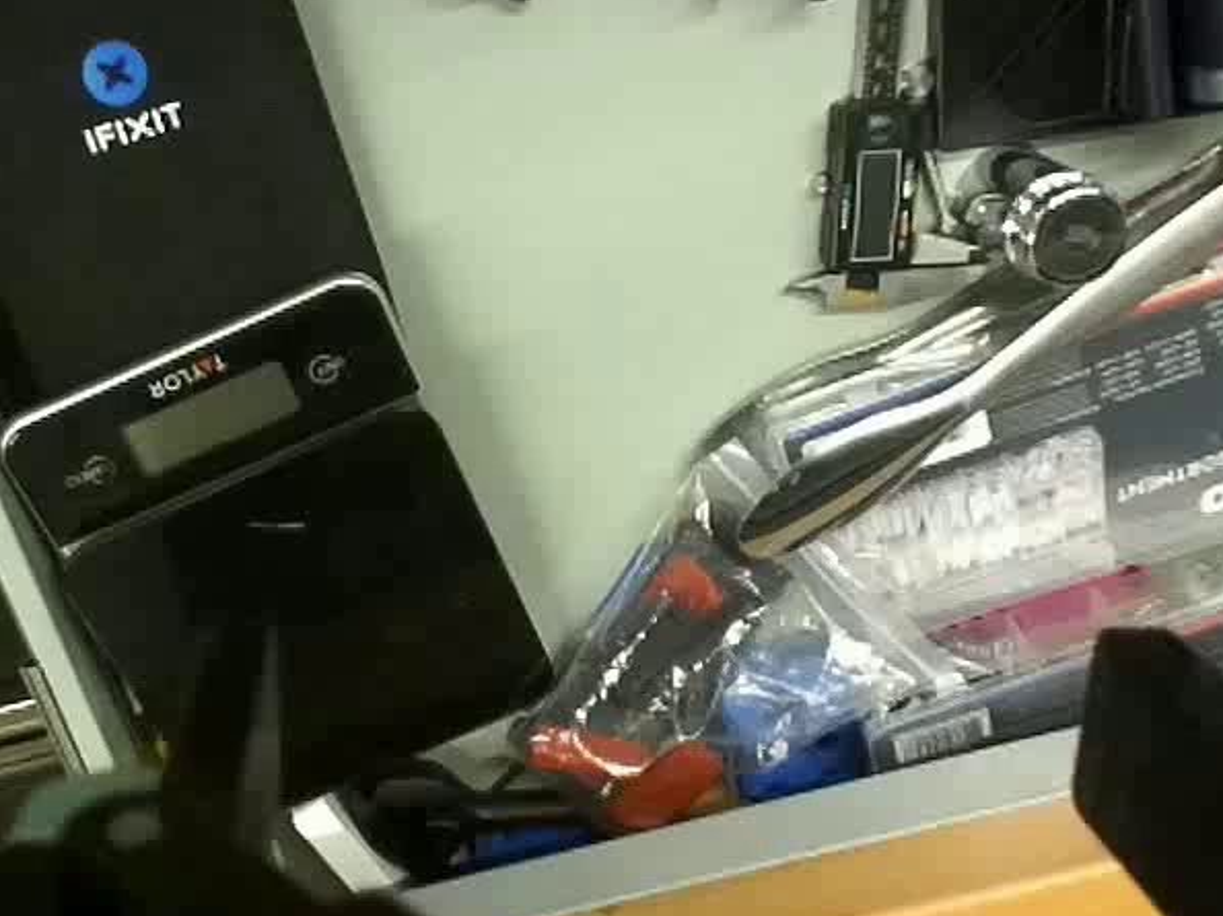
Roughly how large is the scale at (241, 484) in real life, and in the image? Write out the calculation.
True size ≈ 15.0 cm
Edge pixels: (96, 639), (462, 475)
Size in the image = √((462 - 96)² + (639 - 475)²) = 401 px
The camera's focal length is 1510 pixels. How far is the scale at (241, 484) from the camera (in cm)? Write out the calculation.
Depth = focal length · true size / size in the image = 1510 · 15.0 / 401 = 56.5 cm
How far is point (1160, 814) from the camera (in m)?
0.145
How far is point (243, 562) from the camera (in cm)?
55.6
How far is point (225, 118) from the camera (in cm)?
50.7
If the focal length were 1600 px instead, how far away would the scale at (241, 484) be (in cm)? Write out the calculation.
Depth = focal length · true size / size in the image = 1600 · 15.0 / 401 = 59.9 cm
